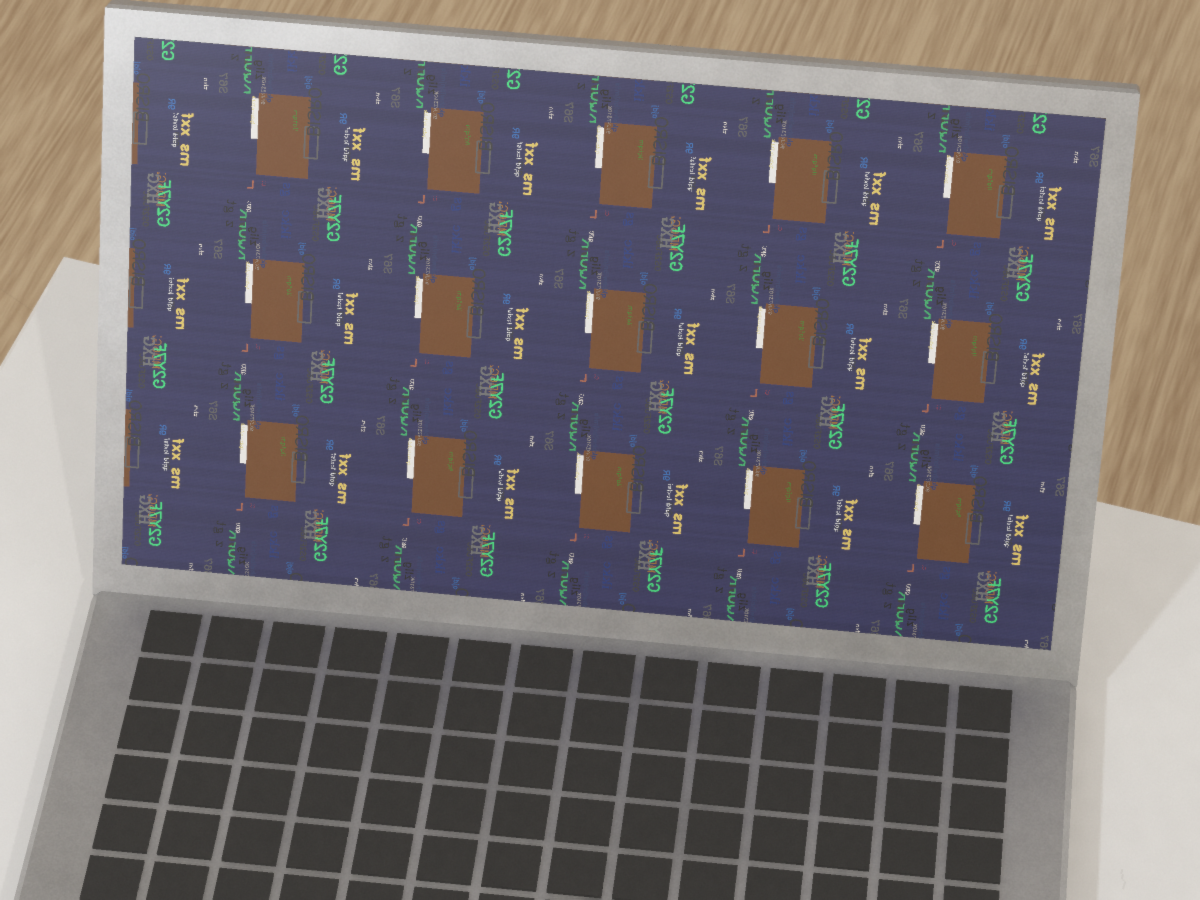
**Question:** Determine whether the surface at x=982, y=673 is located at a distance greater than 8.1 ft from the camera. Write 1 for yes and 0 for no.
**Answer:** 0

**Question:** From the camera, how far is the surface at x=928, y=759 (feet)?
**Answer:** Approximately 4.2 ft.

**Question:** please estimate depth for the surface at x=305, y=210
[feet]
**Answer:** Approximately 4.2 ft.

